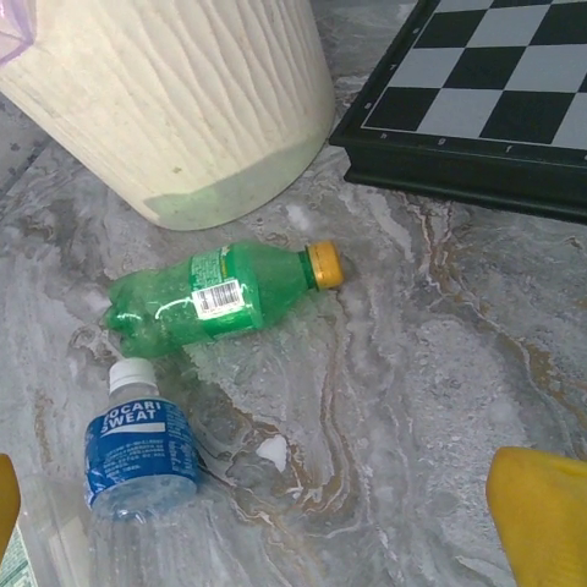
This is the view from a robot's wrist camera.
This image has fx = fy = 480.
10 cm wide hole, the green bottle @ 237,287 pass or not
yes
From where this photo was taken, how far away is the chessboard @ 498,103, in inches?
11.5 in
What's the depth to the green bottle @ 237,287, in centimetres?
29.5 cm
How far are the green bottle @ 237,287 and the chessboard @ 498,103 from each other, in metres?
0.197 m
